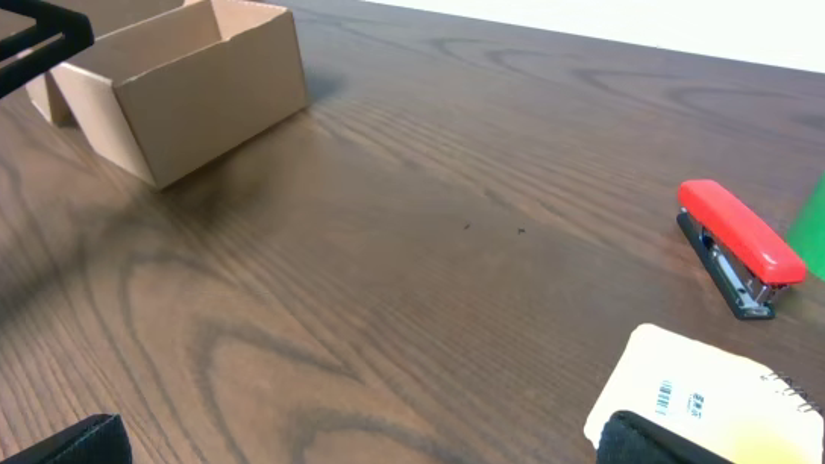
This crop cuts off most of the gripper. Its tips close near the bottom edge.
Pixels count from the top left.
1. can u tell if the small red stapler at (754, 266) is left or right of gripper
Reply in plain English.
From the hand's current position, the small red stapler at (754, 266) is to the right.
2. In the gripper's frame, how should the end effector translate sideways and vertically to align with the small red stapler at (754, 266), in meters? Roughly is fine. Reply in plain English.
The in-plane displacement from the gripper axis to the small red stapler at (754, 266) amounts to 0.21 meters to the right and 0.03 meters down.
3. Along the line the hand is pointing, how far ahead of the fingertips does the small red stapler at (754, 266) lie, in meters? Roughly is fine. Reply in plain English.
The forward distance from the fingertips along the gripper's pointing direction to the small red stapler at (754, 266) is 0.17 meters.
